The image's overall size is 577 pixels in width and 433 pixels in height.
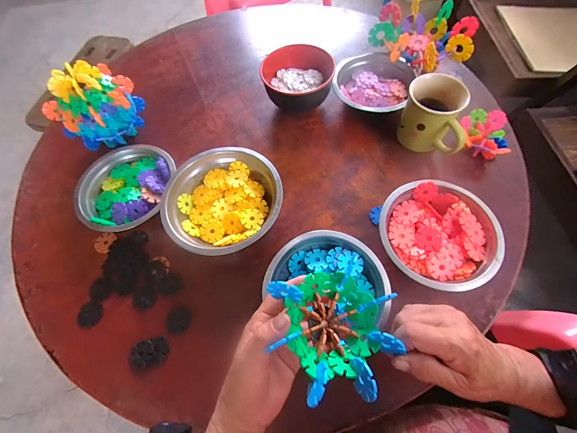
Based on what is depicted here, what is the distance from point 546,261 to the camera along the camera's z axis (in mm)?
712

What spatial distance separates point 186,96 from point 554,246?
0.898m

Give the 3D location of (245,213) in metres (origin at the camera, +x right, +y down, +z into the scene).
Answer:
(-0.061, -0.005, 0.405)

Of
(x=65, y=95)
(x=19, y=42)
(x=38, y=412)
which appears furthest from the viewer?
(x=19, y=42)

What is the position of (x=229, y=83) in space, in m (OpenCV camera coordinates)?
(-0.114, -0.257, 0.544)

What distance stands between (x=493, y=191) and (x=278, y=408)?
0.412 meters

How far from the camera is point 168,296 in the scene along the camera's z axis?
38.1 centimetres

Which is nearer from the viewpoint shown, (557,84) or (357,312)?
(357,312)

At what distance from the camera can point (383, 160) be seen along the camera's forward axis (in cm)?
44.9

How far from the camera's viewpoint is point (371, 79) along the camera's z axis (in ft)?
1.606

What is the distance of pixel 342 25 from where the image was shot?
0.595m

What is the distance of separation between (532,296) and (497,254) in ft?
2.132

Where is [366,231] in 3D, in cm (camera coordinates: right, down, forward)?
(11.2, 2.1, 40.4)

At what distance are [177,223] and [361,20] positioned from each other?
568 mm

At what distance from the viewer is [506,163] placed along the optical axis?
1.405ft

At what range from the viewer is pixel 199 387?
34.1 cm

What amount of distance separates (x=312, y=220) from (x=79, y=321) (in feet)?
1.101

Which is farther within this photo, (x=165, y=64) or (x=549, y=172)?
(x=549, y=172)

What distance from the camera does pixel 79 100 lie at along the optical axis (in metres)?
0.403

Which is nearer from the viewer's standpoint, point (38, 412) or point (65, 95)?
point (65, 95)

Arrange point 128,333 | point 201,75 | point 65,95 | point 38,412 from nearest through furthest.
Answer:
1. point 128,333
2. point 65,95
3. point 201,75
4. point 38,412

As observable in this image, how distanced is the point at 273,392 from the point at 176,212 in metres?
0.263

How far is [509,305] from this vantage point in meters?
0.819
